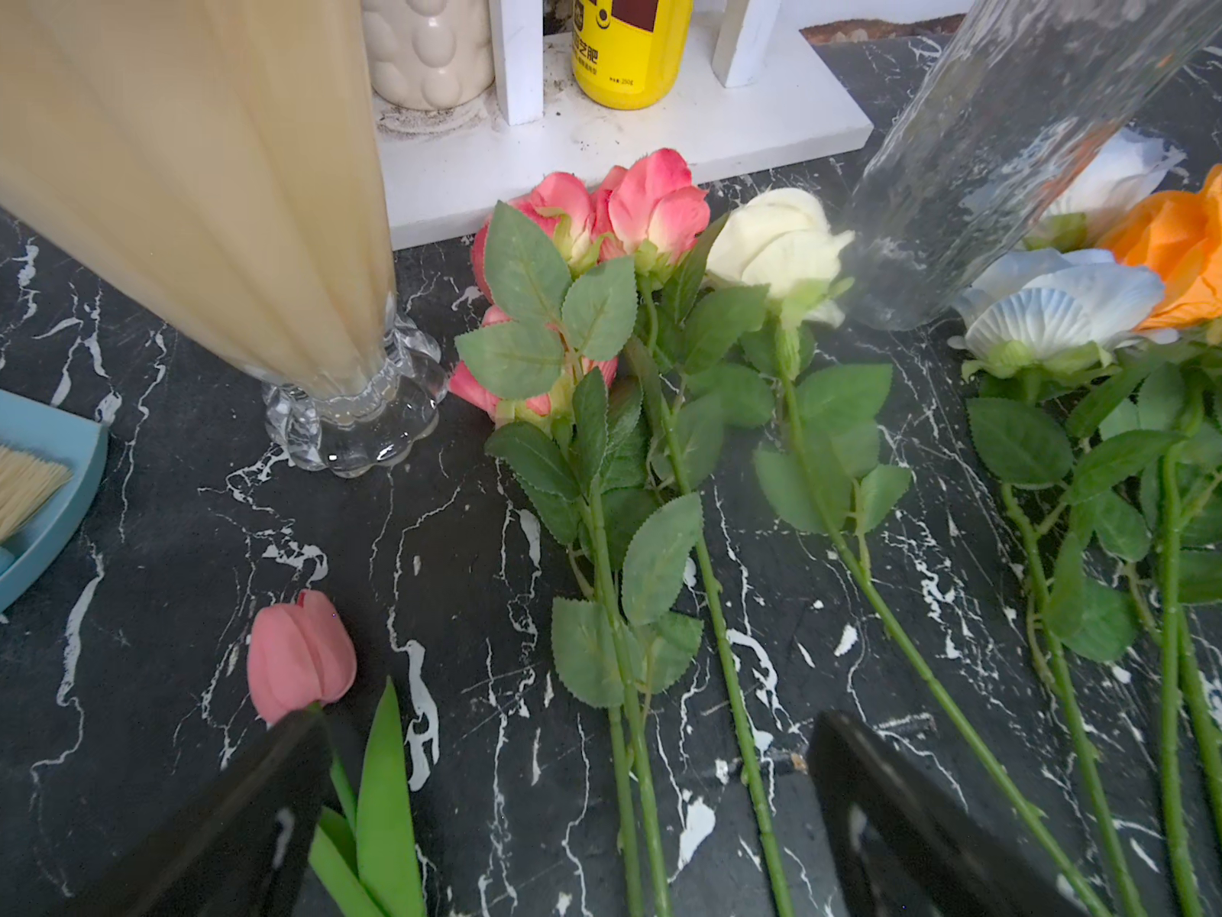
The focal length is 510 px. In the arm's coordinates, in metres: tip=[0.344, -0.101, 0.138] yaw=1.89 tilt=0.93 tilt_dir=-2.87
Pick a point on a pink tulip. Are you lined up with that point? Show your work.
Pink tulip: pixel (299, 652)
Spot straight below the gripper: (556, 729)
Gap right in the image ≈ -0.096 m
Gap up in the image ≈ 0.024 m
Image right, in the arm's axes = (cos(yaw), sin(yaw)) = (cos(1.89), sin(1.89)) = (-0.314, 0.949)
Image up, in the arm's axes = (-sin(yaw), cos(yaw)) = (-0.949, -0.314)
Move = gap right * image right + gap up * image up = -0.096 * (-0.314, 0.949) + 0.024 * (-0.949, -0.314) = (0.007, -0.099) m
New position = tip + move = (0.344, -0.101) + (0.007, -0.099) = (0.351, -0.200) m
Distance to move = sqrt(0.007^2 + (-0.099)^2) = 0.099 m
Lined up (within 0.02 m)? 0.099 >= 0.02, so no
